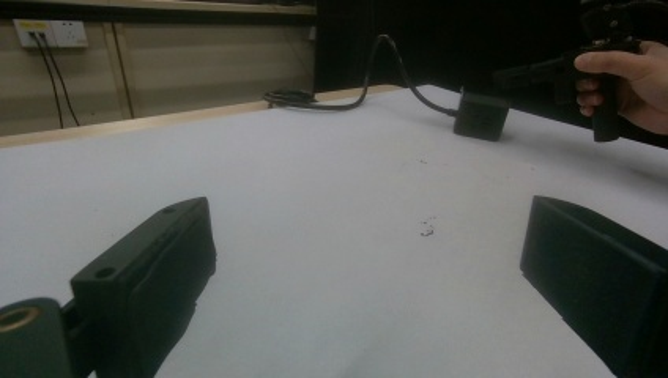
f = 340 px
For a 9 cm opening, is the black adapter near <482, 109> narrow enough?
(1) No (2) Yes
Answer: 2
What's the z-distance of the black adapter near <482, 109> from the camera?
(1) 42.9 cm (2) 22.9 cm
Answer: 1
